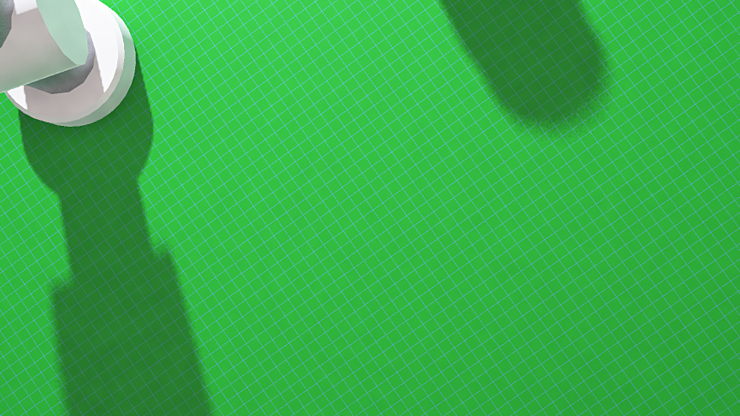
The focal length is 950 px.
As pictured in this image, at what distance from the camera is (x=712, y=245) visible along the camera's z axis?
2.507 feet

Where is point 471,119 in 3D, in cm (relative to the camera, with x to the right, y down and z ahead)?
(8.4, -7.3, 78.6)

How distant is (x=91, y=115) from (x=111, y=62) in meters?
0.049

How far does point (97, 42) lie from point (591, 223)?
430mm

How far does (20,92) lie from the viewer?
79.0 centimetres

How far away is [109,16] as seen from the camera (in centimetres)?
78.6

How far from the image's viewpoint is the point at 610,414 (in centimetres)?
76.8

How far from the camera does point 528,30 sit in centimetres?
78.4

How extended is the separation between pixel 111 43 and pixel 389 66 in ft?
0.752

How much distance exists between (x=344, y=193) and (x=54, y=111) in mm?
248

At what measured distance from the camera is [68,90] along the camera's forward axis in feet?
2.564

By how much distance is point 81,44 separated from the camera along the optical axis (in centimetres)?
71.2

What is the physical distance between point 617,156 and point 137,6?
0.423 meters

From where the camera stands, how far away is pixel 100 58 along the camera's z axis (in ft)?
2.571

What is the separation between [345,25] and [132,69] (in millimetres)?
184

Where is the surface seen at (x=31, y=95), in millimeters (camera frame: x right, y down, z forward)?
(-280, -93, 789)

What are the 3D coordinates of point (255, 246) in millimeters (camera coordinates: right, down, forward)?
(-96, 33, 801)

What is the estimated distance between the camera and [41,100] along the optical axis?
78.8cm
